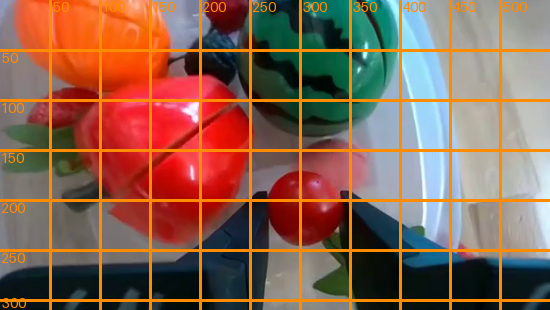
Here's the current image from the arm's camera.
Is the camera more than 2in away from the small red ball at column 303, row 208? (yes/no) yes
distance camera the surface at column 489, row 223 6.0in
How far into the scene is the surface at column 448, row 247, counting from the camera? 5.7in
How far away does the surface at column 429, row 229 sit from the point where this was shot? 5.8in
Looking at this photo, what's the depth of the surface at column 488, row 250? 5.9in
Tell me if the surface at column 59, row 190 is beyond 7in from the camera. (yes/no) no
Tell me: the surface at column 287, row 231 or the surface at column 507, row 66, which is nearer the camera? the surface at column 287, row 231
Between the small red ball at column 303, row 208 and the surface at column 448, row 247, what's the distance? 4.0in
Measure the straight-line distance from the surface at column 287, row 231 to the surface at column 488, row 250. 4.9in
